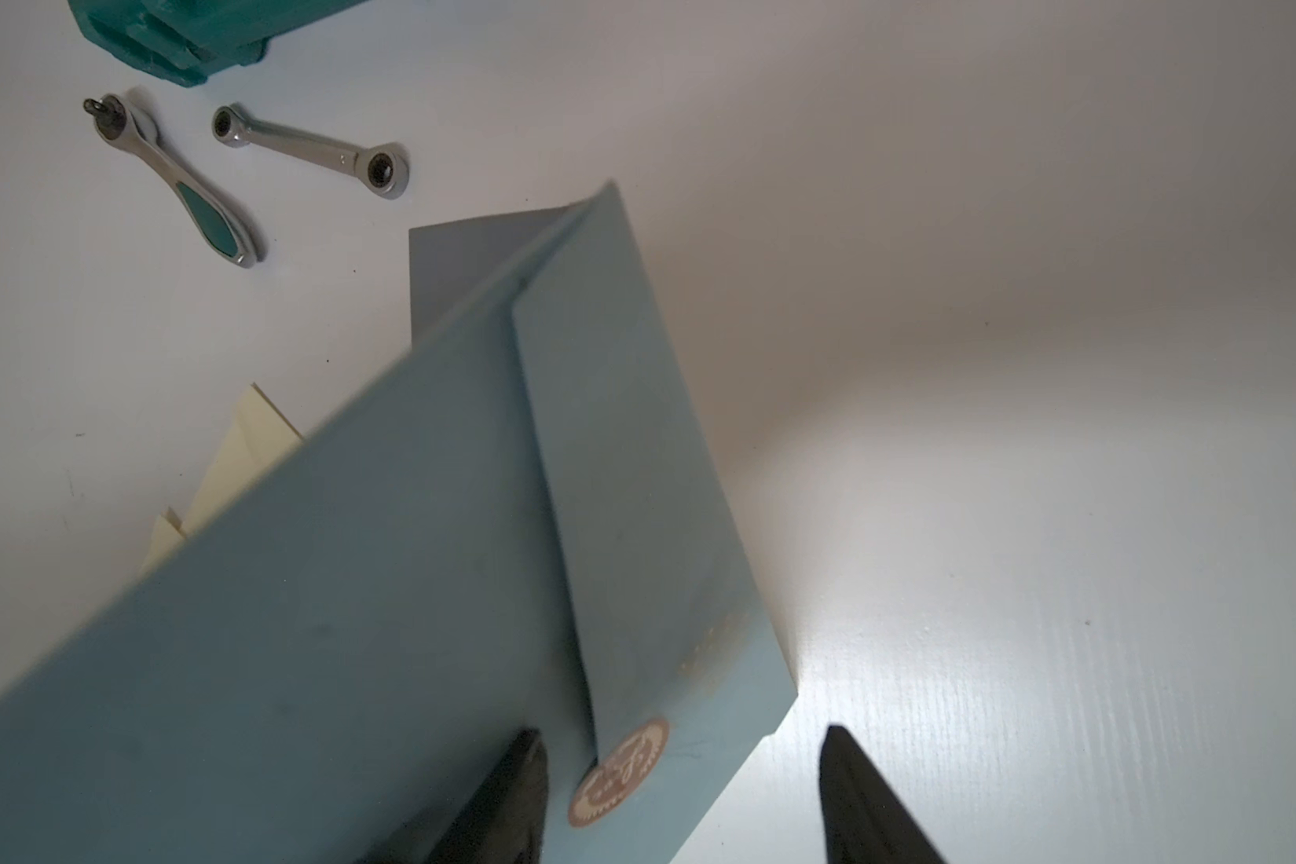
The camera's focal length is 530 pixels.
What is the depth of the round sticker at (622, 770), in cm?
12.4
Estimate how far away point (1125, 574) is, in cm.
19.4
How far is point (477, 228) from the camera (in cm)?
26.8
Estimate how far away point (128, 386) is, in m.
0.36
